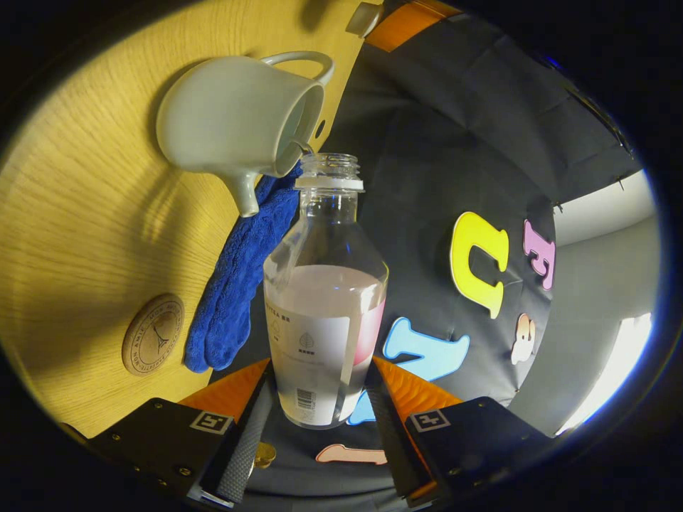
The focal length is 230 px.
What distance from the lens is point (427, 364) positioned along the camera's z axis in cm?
55.3

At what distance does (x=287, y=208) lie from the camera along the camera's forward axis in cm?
37.9

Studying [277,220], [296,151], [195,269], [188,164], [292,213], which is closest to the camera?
[188,164]

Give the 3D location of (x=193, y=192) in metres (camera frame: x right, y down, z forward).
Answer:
(-0.118, -0.060, 0.148)

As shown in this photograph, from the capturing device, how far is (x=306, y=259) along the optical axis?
0.282ft

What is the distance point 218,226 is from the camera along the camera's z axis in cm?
22.5

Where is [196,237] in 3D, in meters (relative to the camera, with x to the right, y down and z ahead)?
(-0.137, -0.022, 0.185)

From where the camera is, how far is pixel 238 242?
27.1cm

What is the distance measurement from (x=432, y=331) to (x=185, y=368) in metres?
0.60

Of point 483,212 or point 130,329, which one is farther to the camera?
point 483,212

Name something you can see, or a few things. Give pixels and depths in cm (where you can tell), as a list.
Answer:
- folded blue towel (239,284): 29.6 cm
- teapot (232,135): 7.8 cm
- clear water bottle (324,298)
- round wooden coaster (152,335): 13.2 cm

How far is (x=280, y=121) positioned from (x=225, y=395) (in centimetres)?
14.0

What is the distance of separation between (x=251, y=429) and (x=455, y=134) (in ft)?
3.38

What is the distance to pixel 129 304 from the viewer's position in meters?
0.10

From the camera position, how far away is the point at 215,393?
3.01 inches

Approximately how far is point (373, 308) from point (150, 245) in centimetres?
15.3

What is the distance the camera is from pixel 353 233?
3.73 inches

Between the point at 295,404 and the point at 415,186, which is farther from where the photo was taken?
the point at 415,186
